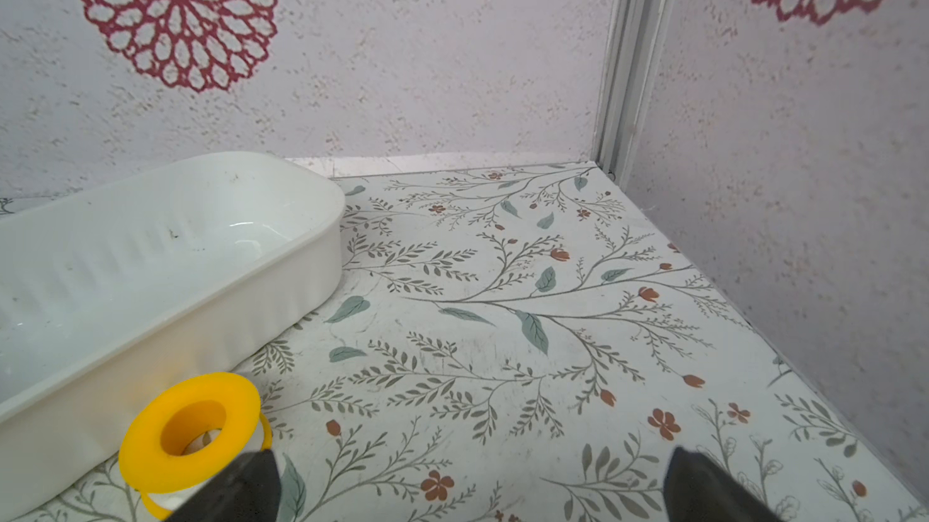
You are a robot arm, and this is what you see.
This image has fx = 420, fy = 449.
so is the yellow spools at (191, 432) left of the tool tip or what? Yes
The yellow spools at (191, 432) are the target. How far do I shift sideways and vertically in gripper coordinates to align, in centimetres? Left: 14.3cm, down: 9.1cm
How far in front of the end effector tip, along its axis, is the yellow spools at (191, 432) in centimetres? 8.8cm
